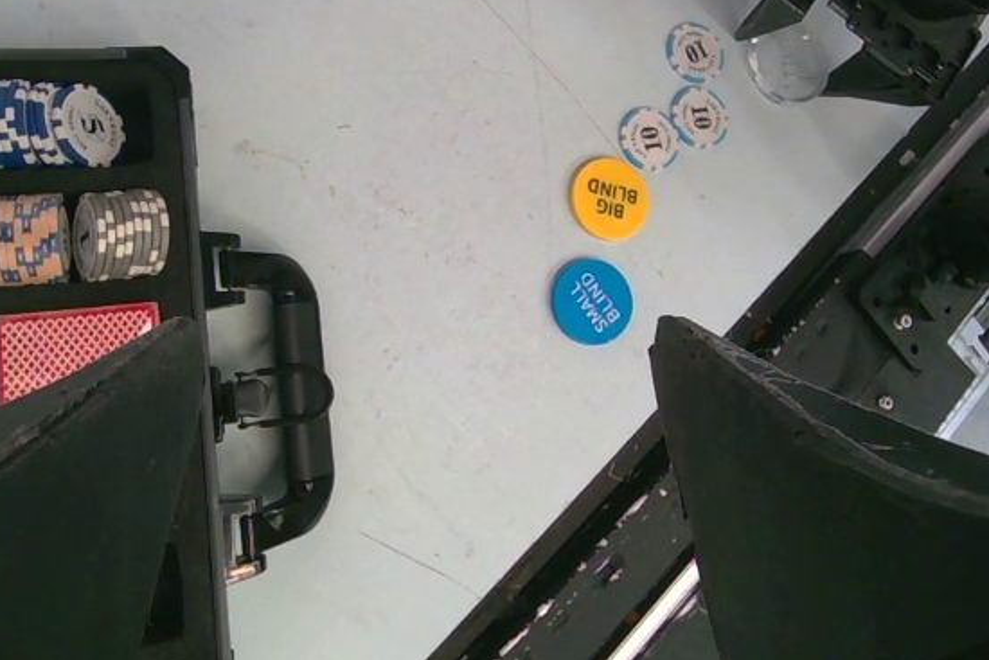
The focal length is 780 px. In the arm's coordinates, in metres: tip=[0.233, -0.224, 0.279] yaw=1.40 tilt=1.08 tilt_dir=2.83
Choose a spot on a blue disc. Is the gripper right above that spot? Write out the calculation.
Blue disc: pixel (590, 290)
Where the gripper would land: (305, 365)
Gap right in the picture ~ 0.166 m
Gap up in the picture ~ 0.044 m
Picture right, in the arm's axes = (cos(yaw), sin(yaw)) = (cos(1.40), sin(1.40)) = (0.170, 0.985)
Picture up, in the arm's axes = (-sin(yaw), cos(yaw)) = (-0.985, 0.170)
Move = gap right * picture right + gap up * picture up = 0.166 * (0.170, 0.985) + 0.044 * (-0.985, 0.170) = (-0.015, 0.171) m
Goal = tip + move = (0.233, -0.224) + (-0.015, 0.171) = (0.218, -0.053) m
Length of the move = sqrt((-0.015)**2 + 0.171**2) = 0.172 m
Lined up (within 0.02 m)? 0.172 >= 0.02, so no
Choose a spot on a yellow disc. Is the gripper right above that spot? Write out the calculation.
Yellow disc: pixel (612, 202)
Where the gripper would land: (305, 365)
Gap right in the picture ~ 0.181 m
Gap up in the picture ~ 0.097 m
Picture right, in the arm's axes = (cos(yaw), sin(yaw)) = (cos(1.40), sin(1.40)) = (0.170, 0.985)
Picture up, in the arm's axes = (-sin(yaw), cos(yaw)) = (-0.985, 0.170)
Move = gap right * picture right + gap up * picture up = 0.181 * (0.170, 0.985) + 0.097 * (-0.985, 0.170) = (-0.065, 0.195) m
Goal = tip + move = (0.233, -0.224) + (-0.065, 0.195) = (0.168, -0.029) m
Length of the move = sqrt((-0.065)**2 + 0.195**2) = 0.206 m
Lined up (within 0.02 m)? 0.206 >= 0.02, so no
